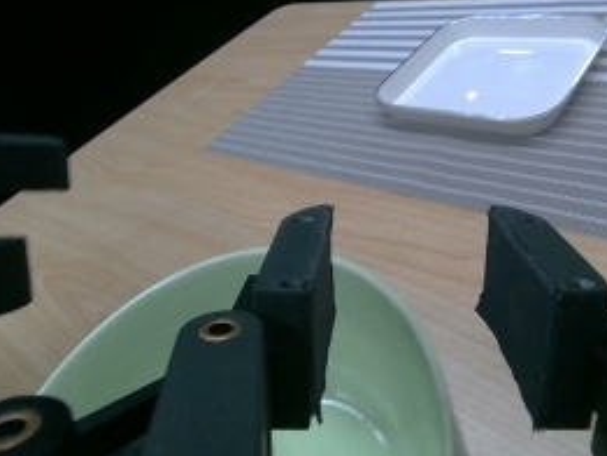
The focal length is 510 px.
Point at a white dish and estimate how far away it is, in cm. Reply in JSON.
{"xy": [487, 80], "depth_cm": 40.4}
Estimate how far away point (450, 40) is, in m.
0.463
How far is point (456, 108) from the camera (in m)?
0.387
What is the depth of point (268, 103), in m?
0.493
